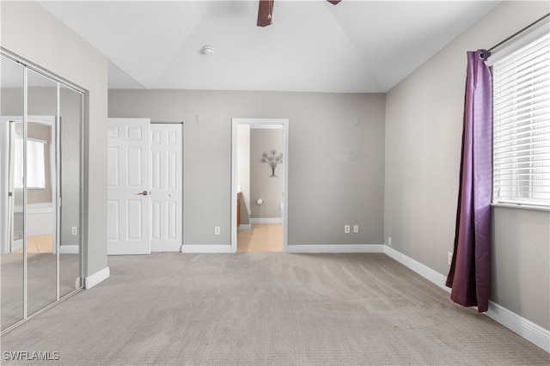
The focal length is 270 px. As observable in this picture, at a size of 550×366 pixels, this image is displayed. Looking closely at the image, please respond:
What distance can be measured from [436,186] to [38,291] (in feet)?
13.5

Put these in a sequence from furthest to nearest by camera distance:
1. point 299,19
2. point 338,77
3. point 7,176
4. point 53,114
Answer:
1. point 338,77
2. point 299,19
3. point 53,114
4. point 7,176

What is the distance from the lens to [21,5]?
80.4 inches

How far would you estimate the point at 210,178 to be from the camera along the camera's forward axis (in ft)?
14.1

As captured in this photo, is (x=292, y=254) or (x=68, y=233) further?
(x=292, y=254)

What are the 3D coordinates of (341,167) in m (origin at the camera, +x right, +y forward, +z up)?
(1.10, 4.39, 0.26)

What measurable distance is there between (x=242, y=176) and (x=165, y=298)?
4.19m

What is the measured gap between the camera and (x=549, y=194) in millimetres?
1921

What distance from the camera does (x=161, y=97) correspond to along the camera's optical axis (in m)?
4.24

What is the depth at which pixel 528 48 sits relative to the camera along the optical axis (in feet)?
6.75

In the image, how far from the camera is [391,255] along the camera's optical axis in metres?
4.14

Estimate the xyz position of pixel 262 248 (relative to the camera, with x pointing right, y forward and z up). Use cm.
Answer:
(-22, 461, -114)

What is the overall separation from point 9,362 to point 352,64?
4.50 m

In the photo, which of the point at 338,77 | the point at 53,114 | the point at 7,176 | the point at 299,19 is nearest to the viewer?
the point at 7,176

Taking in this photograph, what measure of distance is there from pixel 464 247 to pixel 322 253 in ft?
7.48

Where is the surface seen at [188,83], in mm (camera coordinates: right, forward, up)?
(-1333, 4109, 1532)

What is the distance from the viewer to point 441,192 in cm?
299

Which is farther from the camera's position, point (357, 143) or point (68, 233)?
point (357, 143)

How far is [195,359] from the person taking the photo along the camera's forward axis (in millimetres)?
1743

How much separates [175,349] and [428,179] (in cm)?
314

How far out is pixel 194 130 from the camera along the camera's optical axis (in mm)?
4277

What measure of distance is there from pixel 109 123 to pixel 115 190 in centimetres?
103
